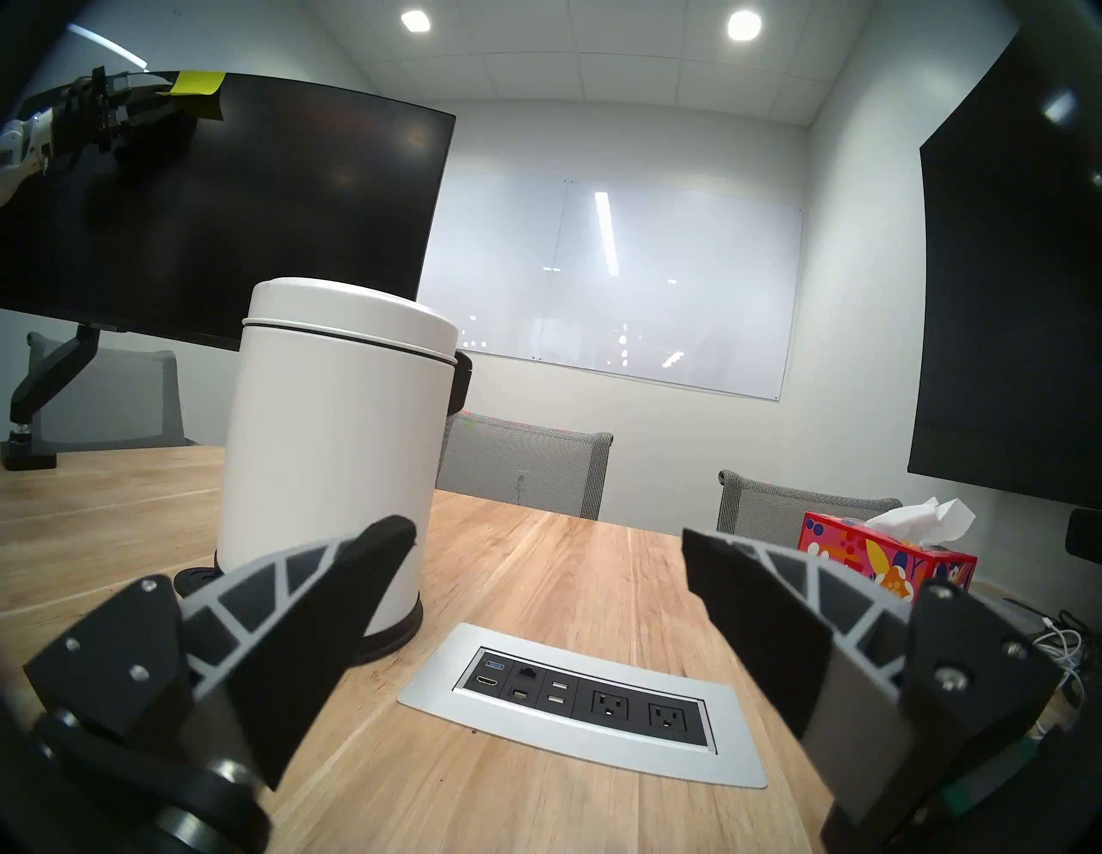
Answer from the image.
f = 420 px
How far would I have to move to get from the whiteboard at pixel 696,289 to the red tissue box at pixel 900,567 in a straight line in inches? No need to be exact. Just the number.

90

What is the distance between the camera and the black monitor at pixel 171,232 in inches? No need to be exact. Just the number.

17

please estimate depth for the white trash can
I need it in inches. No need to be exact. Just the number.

10

